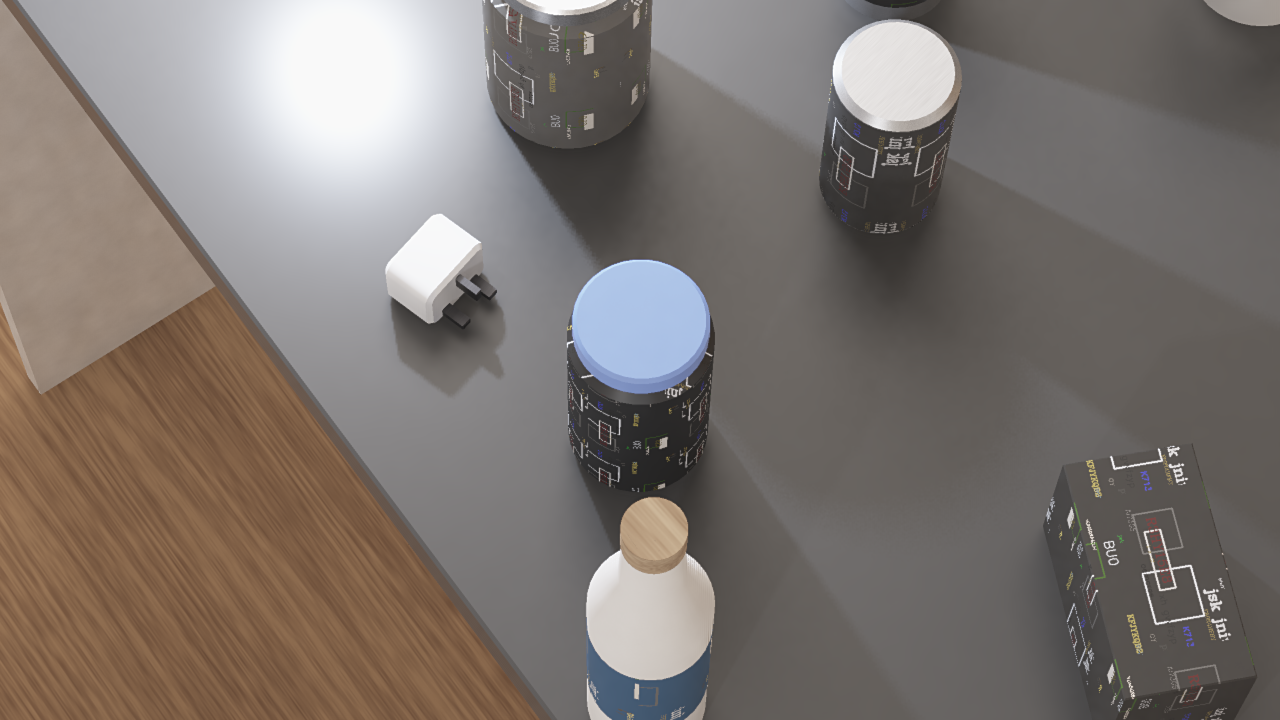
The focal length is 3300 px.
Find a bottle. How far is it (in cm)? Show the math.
Position in the image: (649, 622)
Edges: (587, 608), (714, 608)
Size in the image = 714 - 587 = 127 px
True size ≈ 5.9 cm
Depth = focal length * true size / size in the image = 3300 * 5.9 / 127 = 153.3 cm
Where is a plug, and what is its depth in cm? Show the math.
Position in the image: (438, 272)
Edges: (412, 311), (476, 240)
Size in the image = sqrt((476 - 412)^2 + (311 - 240)^2) = 96 px
True size ≈ 5.1 cm
Depth = focal length * true size / size in the image = 3300 * 5.1 / 96 = 175.3 cm
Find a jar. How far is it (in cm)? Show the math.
Position in the image: (639, 375)
Edges: (567, 376), (711, 376)
Size in the image = 711 - 567 = 144 px
True size ≈ 7.1 cm
Depth = focal length * true size / size in the image = 3300 * 7.1 / 144 = 162.7 cm
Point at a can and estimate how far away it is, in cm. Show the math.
Position in the image: (889, 125)
Edges: (827, 117), (950, 135)
Size in the image = sqrt((950 - 827)^2 + (135 - 117)^2) = 124 px
True size ≈ 6.4 cm
Depth = focal length * true size / size in the image = 3300 * 6.4 / 124 = 170.3 cm
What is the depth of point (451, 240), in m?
1.737
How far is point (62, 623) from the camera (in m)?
2.646
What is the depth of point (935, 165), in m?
1.726
